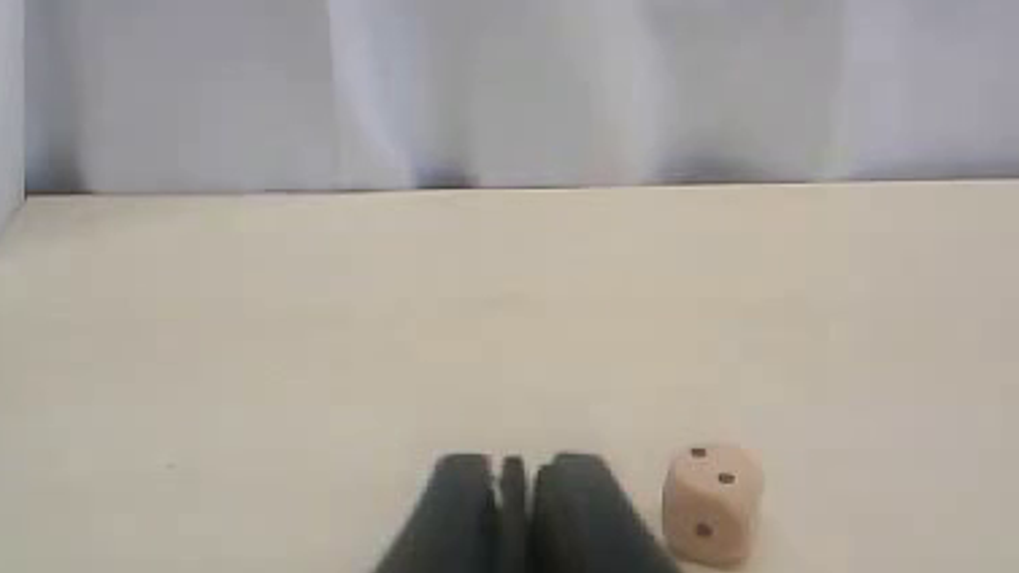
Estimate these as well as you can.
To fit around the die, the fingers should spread 3.0 cm.
